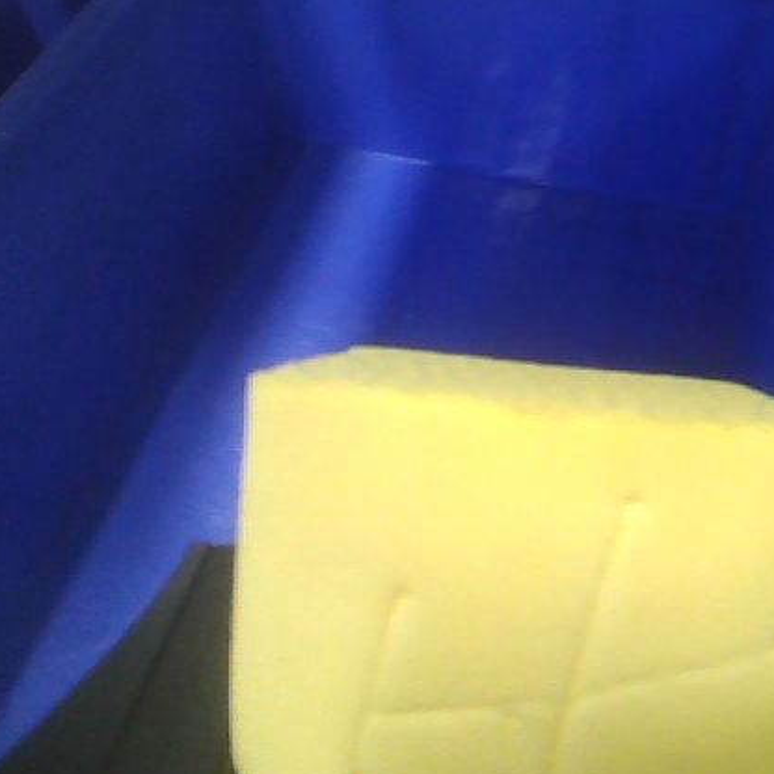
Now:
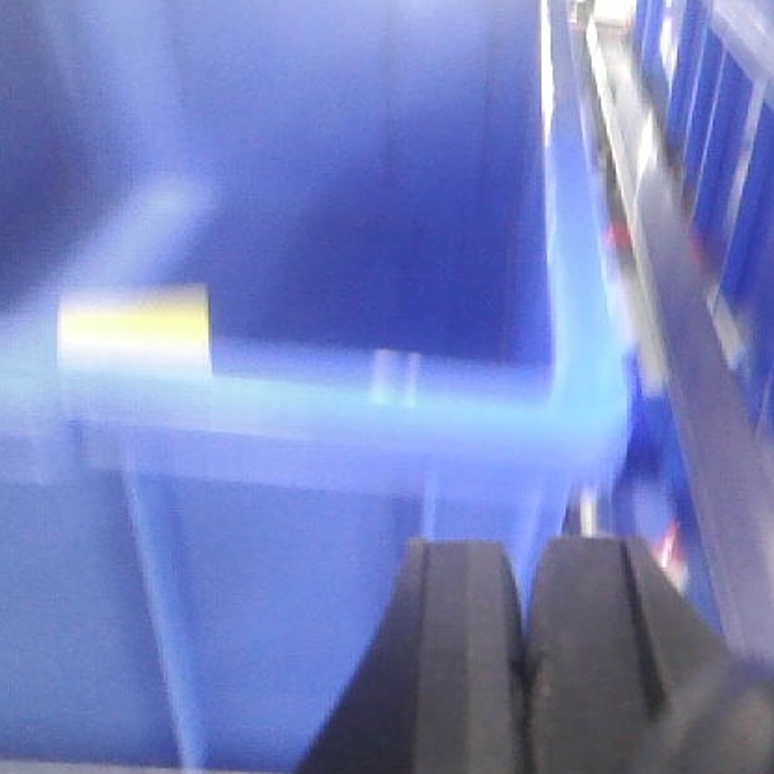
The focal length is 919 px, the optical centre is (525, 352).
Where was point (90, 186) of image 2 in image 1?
[311, 172]
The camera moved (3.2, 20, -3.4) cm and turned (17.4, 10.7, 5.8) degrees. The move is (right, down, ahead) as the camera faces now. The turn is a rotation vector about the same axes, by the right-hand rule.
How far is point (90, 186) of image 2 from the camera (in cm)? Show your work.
Same point in image 1: (311, 172)
Lens distortion: small
Corrected for the turn = (311, 172) rotated by (-17.4, -10.7, -5.8) degrees = (118, 485)
Disparity in y = 485 - 186 = 299 px
Pixels from centre = 485 - 352 = 133 px
Depth = (focal length * move down - pixels from centre * move ahead) / disparity = (919 * 20 - 133 * (-3.4)) / 299 = (18380 - (-452.2)) / 299 = 18832.2 / 299 = 63.0 cm
